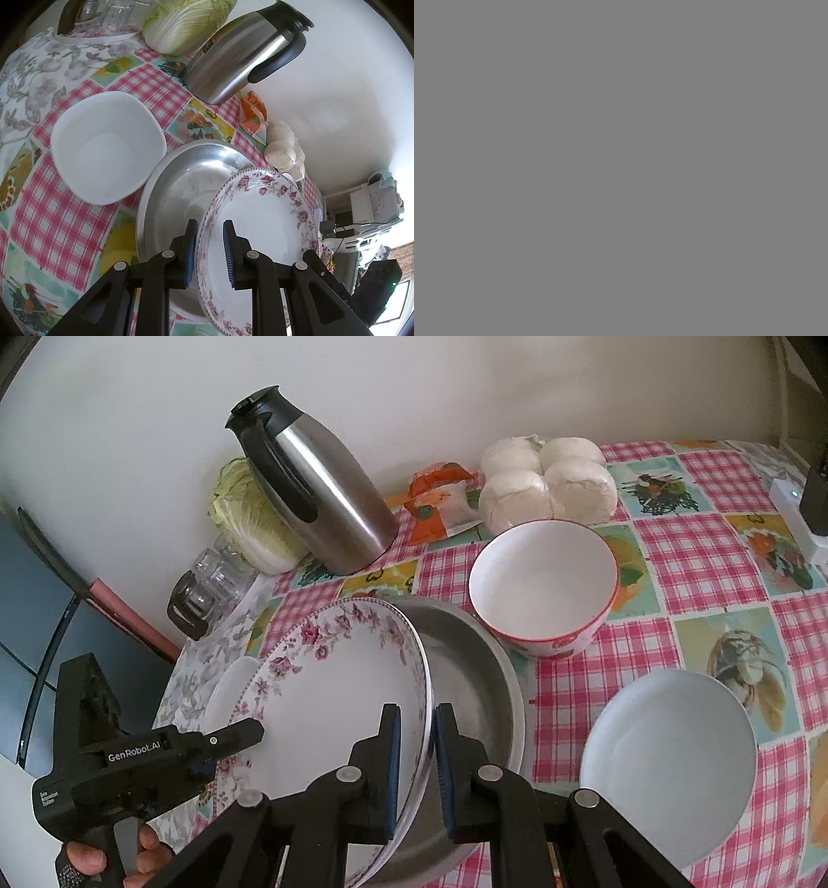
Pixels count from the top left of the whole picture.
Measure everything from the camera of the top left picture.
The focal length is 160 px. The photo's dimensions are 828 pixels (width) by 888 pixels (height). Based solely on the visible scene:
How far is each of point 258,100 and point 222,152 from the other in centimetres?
25.6

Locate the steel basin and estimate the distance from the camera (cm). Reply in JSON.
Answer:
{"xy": [186, 180], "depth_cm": 19.2}

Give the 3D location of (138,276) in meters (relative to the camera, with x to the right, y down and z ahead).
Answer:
(-0.036, 0.047, 0.063)

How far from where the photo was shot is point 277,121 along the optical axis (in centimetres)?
38.9

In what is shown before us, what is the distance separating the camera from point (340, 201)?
698mm

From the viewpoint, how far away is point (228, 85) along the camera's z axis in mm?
270

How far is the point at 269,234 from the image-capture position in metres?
0.172

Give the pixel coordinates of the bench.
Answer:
[65, 227]

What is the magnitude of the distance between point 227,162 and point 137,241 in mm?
158

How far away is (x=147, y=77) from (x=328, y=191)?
948 millimetres

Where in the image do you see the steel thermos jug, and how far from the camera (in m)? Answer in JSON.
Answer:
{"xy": [240, 60], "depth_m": 0.213}

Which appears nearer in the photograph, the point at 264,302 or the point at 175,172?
the point at 264,302

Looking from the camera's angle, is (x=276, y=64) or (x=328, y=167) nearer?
(x=276, y=64)

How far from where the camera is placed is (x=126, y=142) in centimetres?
17.6

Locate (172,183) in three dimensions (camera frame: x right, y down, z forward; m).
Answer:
(-0.043, 0.002, 0.178)

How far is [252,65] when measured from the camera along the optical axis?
8.71 inches

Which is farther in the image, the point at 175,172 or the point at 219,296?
the point at 175,172

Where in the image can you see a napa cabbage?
[186, 23]

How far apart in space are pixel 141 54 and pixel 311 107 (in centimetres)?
50.8

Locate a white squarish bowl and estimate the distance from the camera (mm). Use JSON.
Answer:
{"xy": [106, 147], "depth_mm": 163}

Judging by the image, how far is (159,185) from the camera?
14.7 cm

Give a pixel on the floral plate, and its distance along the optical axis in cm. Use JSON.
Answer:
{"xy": [258, 219], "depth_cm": 16.7}

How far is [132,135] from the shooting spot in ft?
0.540
